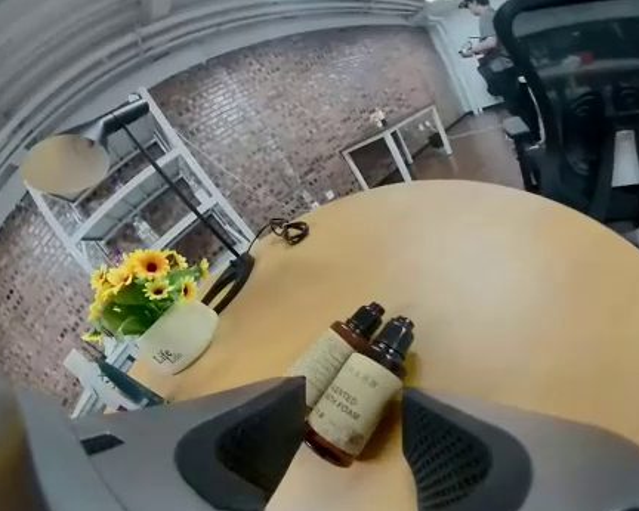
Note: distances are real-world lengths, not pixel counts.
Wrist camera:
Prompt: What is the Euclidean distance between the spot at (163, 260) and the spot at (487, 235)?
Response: 0.327 m

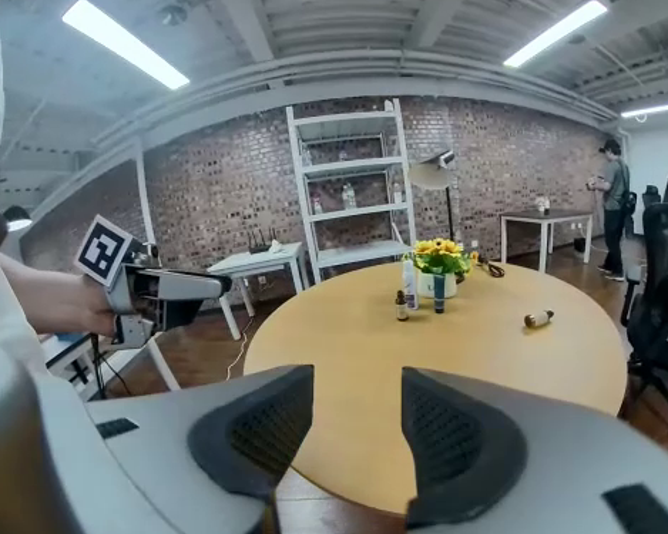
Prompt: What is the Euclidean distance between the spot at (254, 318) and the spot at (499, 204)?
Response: 3.568 m

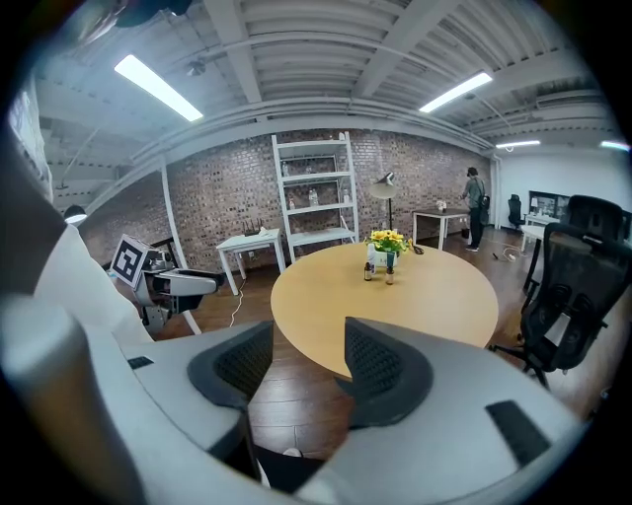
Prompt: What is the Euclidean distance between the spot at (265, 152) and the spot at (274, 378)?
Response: 2.939 m

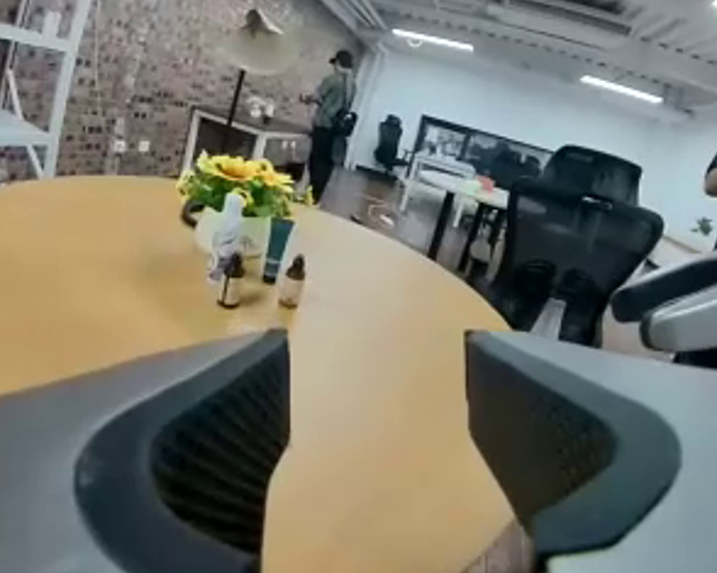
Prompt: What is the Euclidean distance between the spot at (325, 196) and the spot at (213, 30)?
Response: 2.211 m

